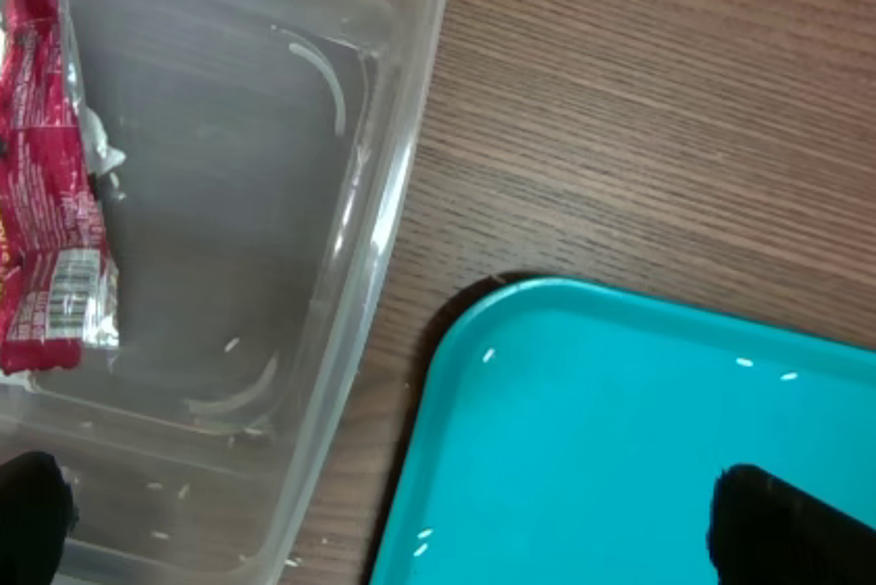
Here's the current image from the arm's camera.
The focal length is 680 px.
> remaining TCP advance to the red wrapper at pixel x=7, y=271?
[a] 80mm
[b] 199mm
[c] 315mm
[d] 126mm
[d]
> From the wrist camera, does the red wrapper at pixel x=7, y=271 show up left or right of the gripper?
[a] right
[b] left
[b]
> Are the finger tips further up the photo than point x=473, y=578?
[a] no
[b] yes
[b]
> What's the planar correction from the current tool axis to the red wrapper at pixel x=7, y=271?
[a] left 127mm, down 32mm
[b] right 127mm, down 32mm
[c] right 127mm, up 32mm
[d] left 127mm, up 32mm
[a]
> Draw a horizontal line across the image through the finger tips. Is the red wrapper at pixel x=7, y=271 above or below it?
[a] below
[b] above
[b]
